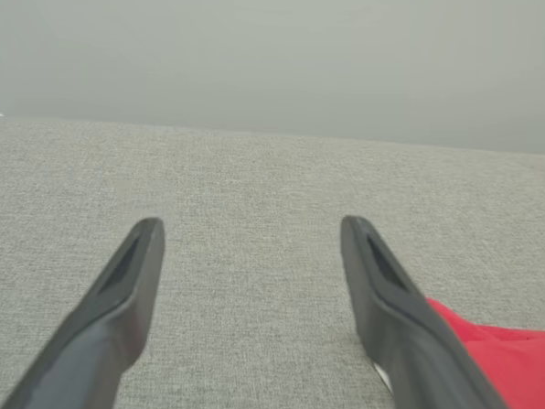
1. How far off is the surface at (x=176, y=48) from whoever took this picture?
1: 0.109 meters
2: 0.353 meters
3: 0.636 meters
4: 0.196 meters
3
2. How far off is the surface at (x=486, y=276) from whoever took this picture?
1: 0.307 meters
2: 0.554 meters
1
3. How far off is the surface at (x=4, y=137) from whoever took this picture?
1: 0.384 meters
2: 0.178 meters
1
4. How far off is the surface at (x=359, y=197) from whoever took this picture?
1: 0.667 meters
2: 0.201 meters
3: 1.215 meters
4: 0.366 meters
4
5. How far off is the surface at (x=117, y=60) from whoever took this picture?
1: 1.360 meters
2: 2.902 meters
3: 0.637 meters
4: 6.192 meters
3
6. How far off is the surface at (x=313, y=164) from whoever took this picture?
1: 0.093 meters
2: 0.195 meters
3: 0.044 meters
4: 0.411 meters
4
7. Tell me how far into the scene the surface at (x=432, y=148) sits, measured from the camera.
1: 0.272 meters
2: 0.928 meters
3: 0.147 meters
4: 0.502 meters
4
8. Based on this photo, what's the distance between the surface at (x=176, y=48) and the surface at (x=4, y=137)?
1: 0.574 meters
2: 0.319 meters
2
